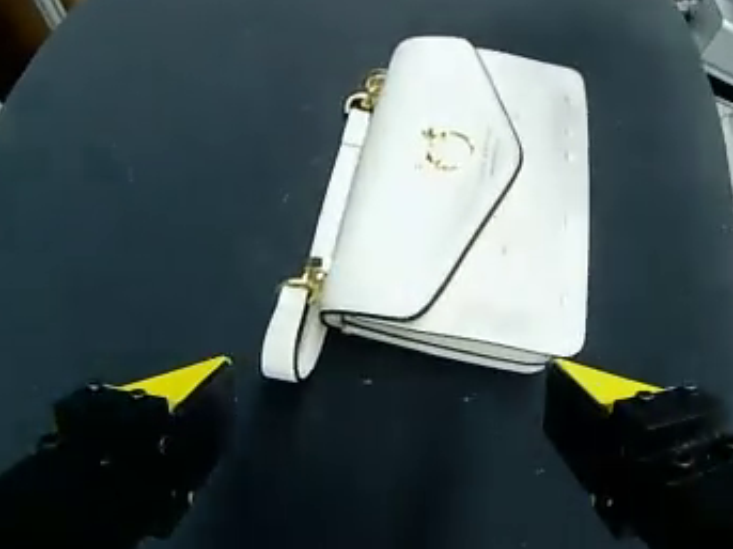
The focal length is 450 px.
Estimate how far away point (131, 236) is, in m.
0.27
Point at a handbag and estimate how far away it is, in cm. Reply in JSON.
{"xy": [466, 206], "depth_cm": 22.8}
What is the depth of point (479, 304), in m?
0.21
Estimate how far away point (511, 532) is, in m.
0.21
